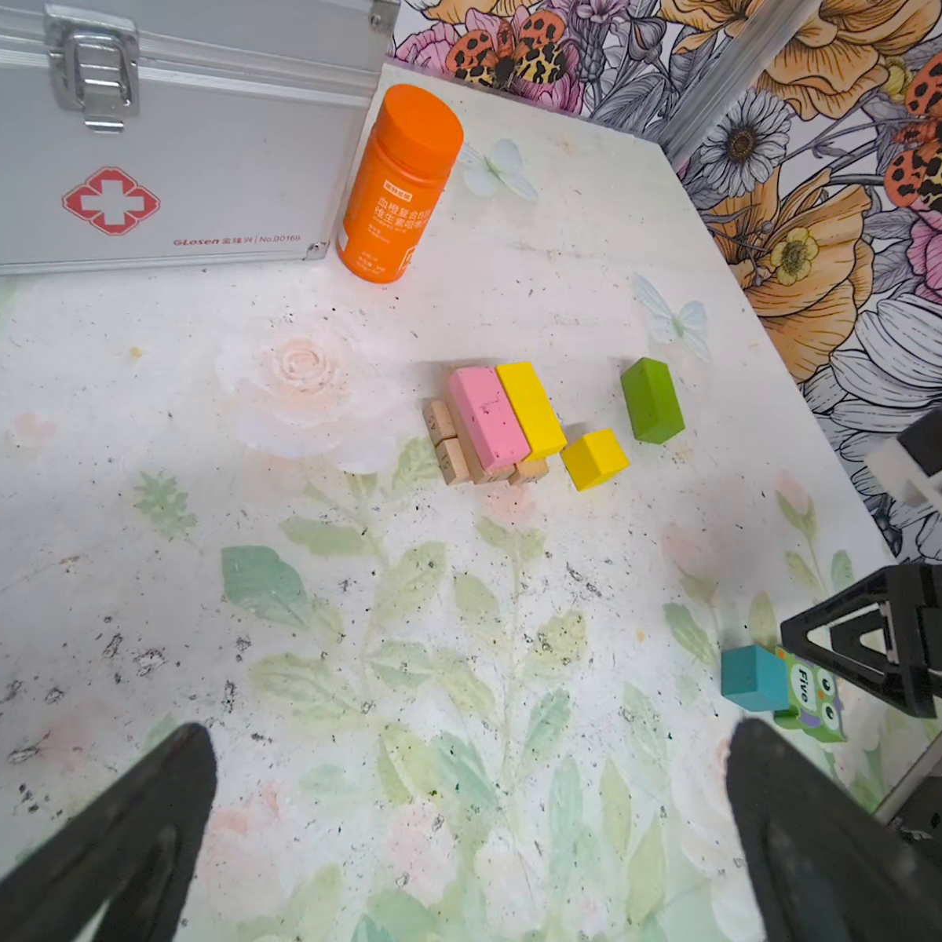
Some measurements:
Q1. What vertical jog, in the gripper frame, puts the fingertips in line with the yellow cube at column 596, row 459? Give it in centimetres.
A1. The gripper's vertical error to the yellow cube at column 596, row 459, expressed in its own frame, is 8.3cm down.

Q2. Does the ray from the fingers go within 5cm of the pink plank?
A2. Yep.

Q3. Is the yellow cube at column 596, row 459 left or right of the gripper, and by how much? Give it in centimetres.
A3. Roughly 8.9cm to the right for the yellow cube at column 596, row 459.

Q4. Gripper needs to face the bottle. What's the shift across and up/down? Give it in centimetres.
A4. 3.2cm to the left and 9.7cm up in the gripper frame.

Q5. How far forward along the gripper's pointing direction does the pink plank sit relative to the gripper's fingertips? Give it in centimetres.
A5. Approximately 24.8cm.

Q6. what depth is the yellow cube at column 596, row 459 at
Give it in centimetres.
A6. 37.2cm from the camera.

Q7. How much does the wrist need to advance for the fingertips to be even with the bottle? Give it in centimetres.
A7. Estimated 28.2cm.

